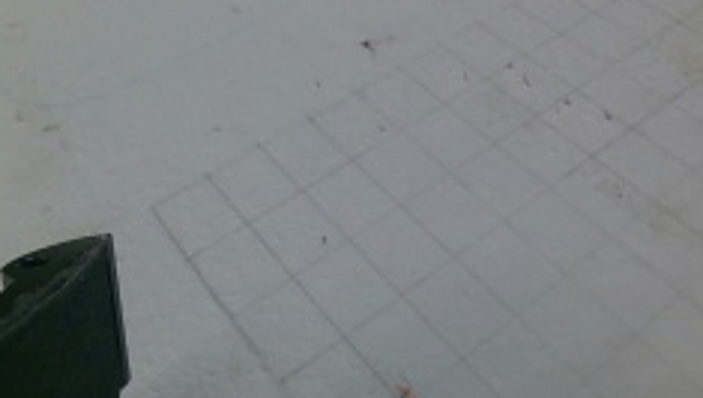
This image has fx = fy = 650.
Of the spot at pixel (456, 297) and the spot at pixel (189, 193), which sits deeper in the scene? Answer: The spot at pixel (189, 193)
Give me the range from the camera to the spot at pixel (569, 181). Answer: Approximately 19.9 centimetres
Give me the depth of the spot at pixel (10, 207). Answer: Approximately 20.1 centimetres
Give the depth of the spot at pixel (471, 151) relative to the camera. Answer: Approximately 20.8 centimetres
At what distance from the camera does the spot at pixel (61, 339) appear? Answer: Approximately 8.0 centimetres
